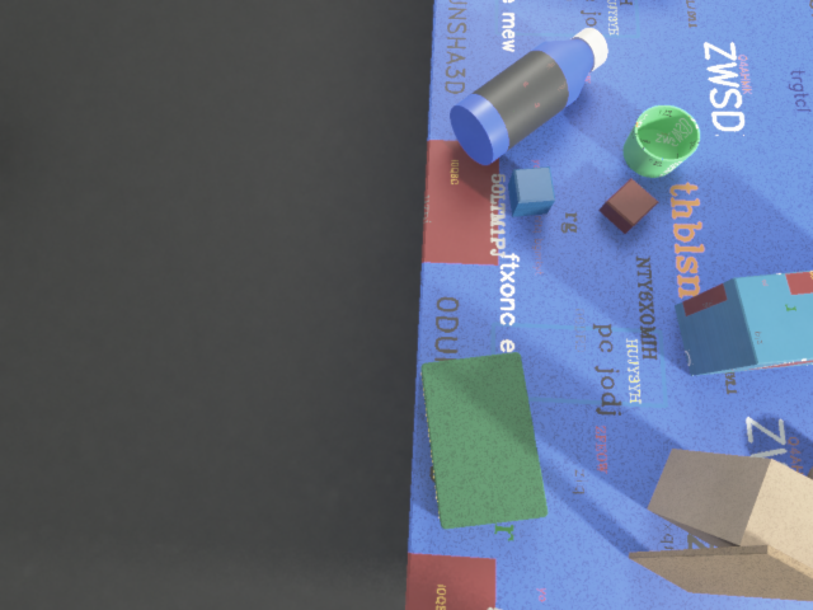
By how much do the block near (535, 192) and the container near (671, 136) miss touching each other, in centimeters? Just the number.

6.8

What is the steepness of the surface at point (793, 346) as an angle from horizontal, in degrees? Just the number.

0

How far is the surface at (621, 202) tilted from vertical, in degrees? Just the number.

89

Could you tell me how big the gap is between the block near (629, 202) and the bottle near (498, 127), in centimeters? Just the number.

7.4

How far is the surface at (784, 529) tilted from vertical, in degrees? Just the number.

90

